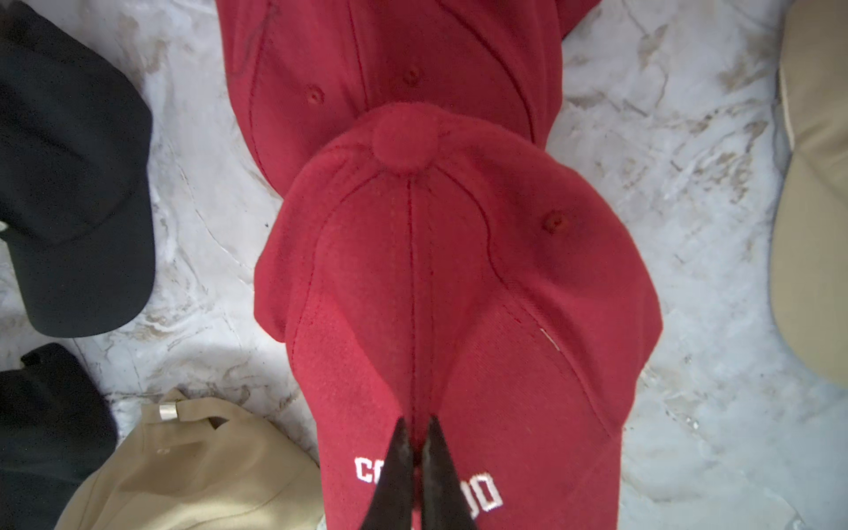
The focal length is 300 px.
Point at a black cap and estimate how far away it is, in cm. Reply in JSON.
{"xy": [75, 115], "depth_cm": 19.5}
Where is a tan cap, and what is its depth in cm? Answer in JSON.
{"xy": [187, 475], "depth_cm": 22.4}
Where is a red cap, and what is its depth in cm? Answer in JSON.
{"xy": [510, 295], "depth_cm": 10.3}
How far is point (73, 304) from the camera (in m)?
0.265
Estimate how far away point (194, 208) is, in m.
0.247
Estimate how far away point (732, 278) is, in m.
0.186
